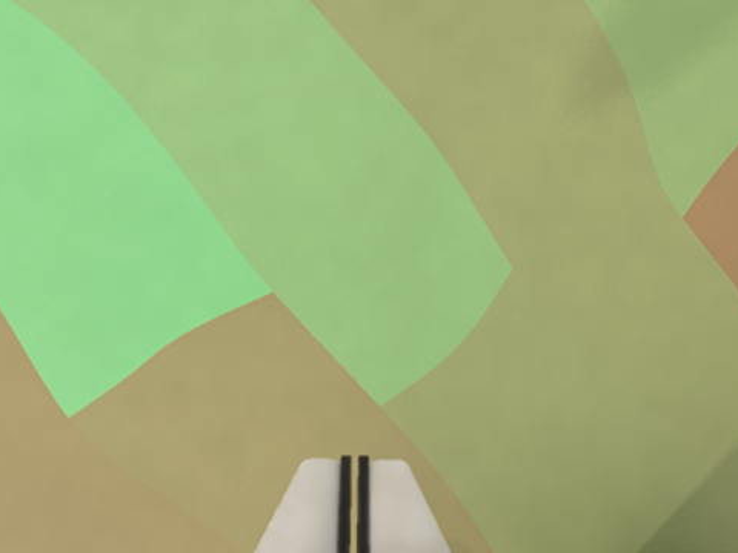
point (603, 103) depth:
167 millimetres
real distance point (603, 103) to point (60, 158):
119 millimetres
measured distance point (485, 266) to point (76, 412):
94 millimetres
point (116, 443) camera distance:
151 millimetres
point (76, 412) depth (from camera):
148 millimetres
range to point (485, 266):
165 millimetres
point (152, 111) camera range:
143 millimetres
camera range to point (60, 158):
140 millimetres
